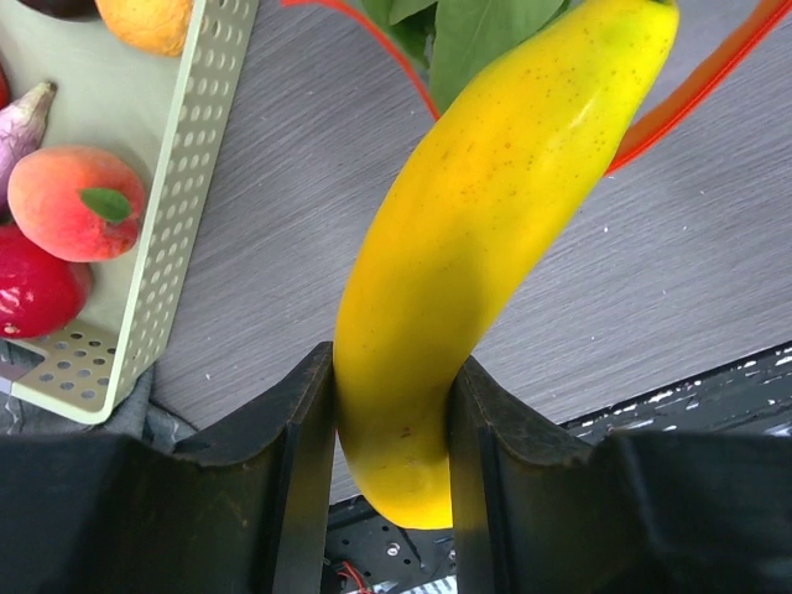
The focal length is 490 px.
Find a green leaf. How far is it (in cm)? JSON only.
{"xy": [108, 203], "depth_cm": 28.5}
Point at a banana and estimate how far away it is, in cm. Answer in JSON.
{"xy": [496, 180], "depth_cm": 8.7}
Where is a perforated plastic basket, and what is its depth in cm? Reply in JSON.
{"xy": [155, 110], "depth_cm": 31.5}
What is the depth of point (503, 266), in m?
0.097
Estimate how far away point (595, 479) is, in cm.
4.3
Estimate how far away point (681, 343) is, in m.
0.340
